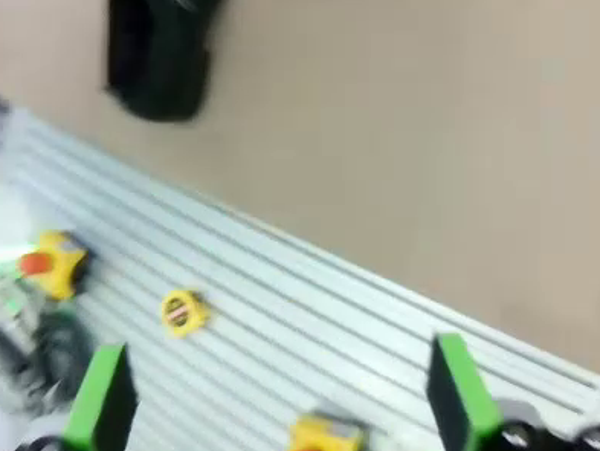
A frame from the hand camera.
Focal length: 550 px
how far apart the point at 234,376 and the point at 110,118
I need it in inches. approx. 14.1 inches
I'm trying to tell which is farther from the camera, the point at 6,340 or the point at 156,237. the point at 6,340
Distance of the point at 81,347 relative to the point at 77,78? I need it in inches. approx. 16.6 inches
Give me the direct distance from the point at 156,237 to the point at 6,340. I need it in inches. approx. 15.9 inches
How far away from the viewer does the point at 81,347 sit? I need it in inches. approx. 31.9 inches
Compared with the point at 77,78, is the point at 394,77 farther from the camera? no
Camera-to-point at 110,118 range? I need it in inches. approx. 23.5 inches
